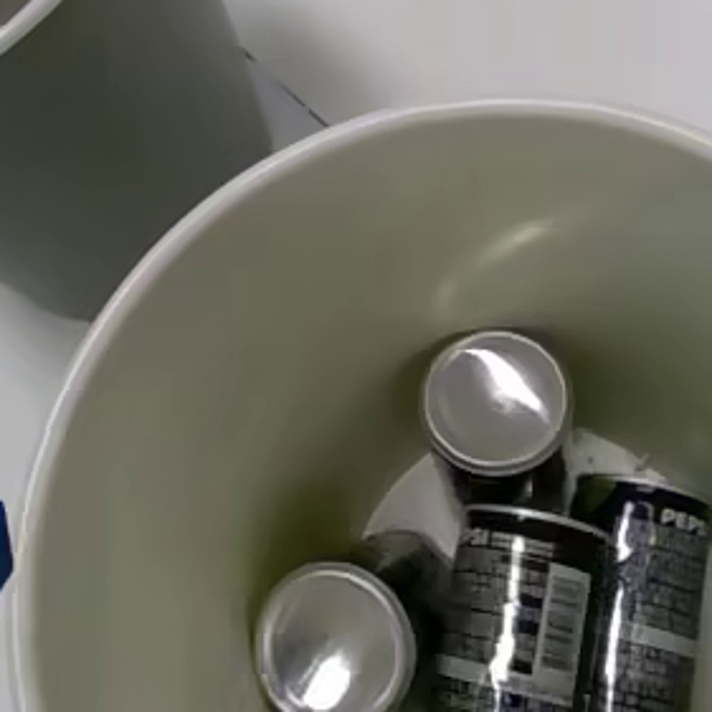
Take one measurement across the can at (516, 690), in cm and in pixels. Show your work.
True span ≈ 4.8 cm
Edge pixels: (431, 677), (579, 701)
Apparent span = √((579 − 431)² + (701 − 677)²) = 150 px
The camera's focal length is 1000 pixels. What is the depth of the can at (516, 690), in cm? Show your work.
Distance from the camera = focal length × true span ÷ apparent span = 1000 × 4.8 ÷ 150 = 32.0 cm
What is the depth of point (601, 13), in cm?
51.5
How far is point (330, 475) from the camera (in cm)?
37.0
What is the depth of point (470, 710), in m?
0.314
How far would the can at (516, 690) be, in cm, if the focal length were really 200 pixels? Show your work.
Distance from the camera = focal length × true span ÷ apparent span = 200 × 4.8 ÷ 150 = 6.4 cm
